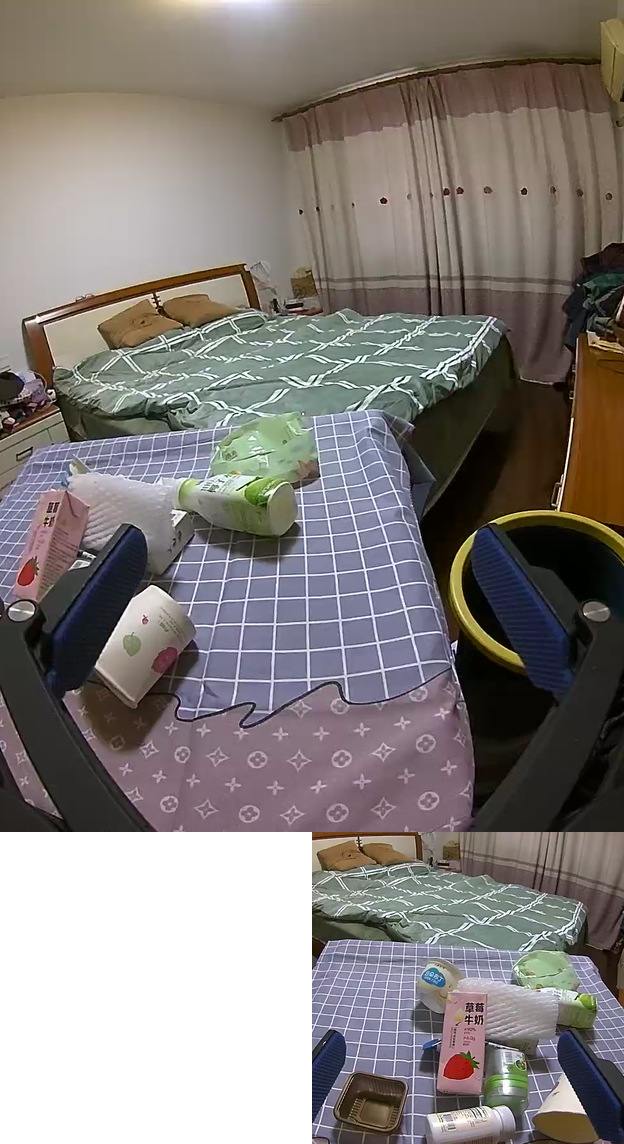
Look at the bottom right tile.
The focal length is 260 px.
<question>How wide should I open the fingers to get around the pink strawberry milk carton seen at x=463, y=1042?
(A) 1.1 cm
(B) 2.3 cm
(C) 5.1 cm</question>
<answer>(C) 5.1 cm</answer>
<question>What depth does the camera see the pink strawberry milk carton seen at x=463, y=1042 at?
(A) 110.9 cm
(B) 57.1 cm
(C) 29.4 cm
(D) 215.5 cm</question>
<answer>(C) 29.4 cm</answer>
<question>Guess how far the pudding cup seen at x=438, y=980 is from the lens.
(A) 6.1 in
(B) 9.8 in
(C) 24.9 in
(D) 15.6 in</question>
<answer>(D) 15.6 in</answer>
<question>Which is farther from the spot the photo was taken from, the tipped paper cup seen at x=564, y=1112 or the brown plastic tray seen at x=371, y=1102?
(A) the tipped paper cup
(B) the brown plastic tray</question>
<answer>(B) the brown plastic tray</answer>
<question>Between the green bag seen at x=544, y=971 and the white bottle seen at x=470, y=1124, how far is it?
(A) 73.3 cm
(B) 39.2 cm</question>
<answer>(B) 39.2 cm</answer>
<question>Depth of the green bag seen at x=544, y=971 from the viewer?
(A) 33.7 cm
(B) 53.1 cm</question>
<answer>(B) 53.1 cm</answer>
